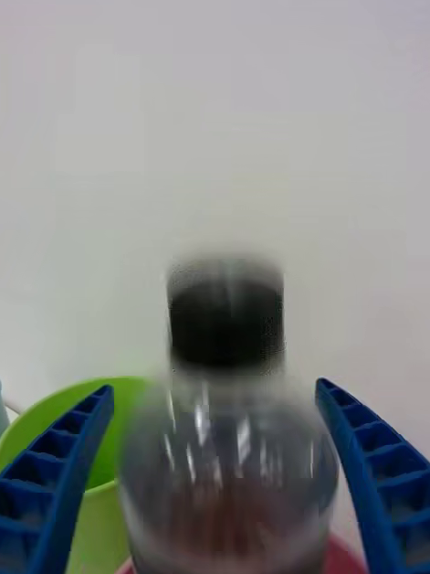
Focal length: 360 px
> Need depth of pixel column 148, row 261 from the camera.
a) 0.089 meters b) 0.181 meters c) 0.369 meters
c
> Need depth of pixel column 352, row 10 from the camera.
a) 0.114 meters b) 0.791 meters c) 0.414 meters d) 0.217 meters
d
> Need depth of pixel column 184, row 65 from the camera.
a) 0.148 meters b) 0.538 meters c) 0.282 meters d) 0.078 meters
c
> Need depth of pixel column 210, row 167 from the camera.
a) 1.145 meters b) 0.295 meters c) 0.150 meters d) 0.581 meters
b
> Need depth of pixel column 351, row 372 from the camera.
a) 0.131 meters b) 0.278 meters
b
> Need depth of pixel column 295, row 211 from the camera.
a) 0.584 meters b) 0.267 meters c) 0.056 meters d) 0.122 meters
b
